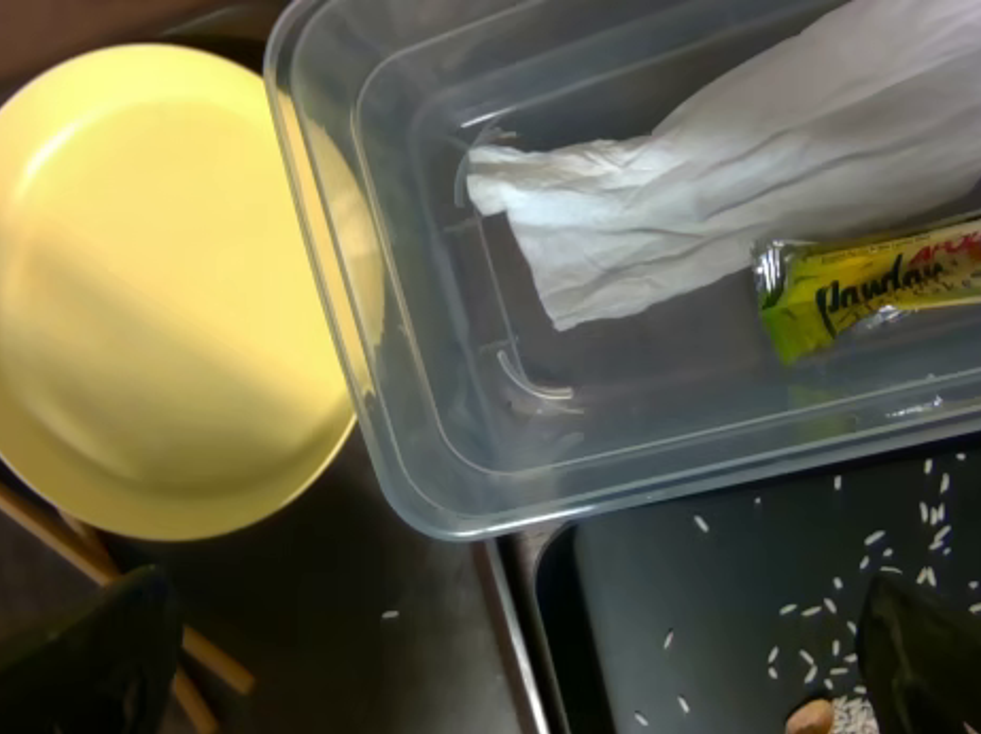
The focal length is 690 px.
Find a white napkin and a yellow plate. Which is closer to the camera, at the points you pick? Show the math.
White napkin: pixel (924, 94), depth: about 21.1 cm
Yellow plate: pixel (145, 368), depth: about 28.3 cm
Depths: 21.1 < 28.3
Closer: white napkin
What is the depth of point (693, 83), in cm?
23.8
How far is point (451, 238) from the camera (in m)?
0.256
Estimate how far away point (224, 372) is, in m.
0.278
